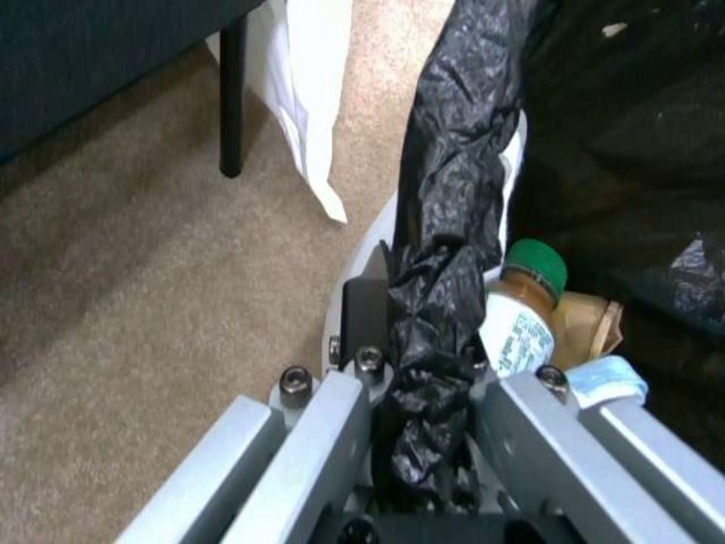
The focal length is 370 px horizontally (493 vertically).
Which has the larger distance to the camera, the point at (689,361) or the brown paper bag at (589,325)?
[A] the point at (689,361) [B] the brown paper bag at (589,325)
[B] the brown paper bag at (589,325)
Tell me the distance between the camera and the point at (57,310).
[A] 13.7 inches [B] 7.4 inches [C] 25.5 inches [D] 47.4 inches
[A] 13.7 inches
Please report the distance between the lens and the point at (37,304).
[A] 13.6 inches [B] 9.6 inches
[A] 13.6 inches
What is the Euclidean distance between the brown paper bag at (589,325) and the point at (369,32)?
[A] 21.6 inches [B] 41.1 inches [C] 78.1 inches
[A] 21.6 inches
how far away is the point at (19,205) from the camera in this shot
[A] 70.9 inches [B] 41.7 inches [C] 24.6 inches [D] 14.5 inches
[D] 14.5 inches
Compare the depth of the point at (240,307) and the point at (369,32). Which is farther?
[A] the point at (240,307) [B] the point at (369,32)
[B] the point at (369,32)
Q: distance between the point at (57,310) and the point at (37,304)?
0.7 inches
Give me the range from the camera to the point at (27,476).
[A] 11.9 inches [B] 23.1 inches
[A] 11.9 inches
